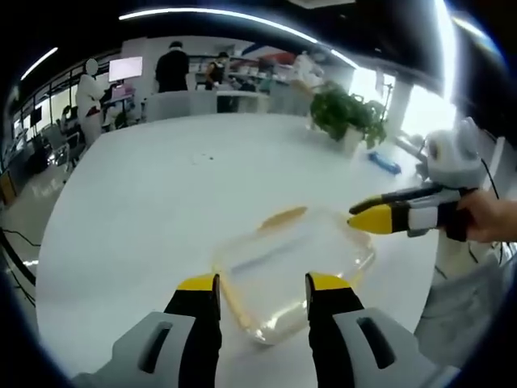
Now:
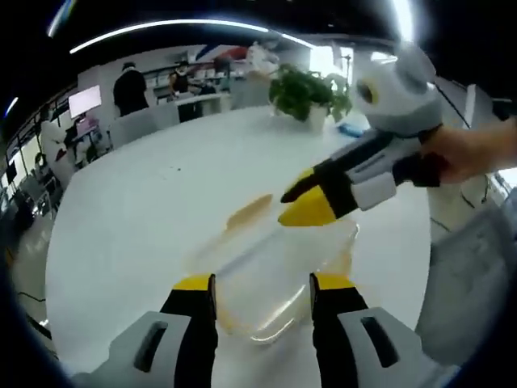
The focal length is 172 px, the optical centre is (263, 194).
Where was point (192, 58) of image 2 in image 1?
[238, 53]
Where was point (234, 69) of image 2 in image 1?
[277, 73]
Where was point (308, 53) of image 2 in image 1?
[351, 73]
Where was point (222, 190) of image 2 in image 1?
[253, 189]
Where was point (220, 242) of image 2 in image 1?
[244, 238]
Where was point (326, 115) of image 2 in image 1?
[360, 140]
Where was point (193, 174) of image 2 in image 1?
[226, 166]
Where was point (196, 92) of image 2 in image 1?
[236, 87]
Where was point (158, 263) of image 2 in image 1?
[178, 244]
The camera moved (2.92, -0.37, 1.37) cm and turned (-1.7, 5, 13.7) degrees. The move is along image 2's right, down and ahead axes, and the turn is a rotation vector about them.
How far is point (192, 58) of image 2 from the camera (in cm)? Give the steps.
Match in image 1: (238, 53)
Lens distortion: too large to triangulate
Estimated depth: about 310.3 cm
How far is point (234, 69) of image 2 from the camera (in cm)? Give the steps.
Match in image 1: (277, 73)
Lens distortion: too large to triangulate
Estimated depth: about 353.7 cm
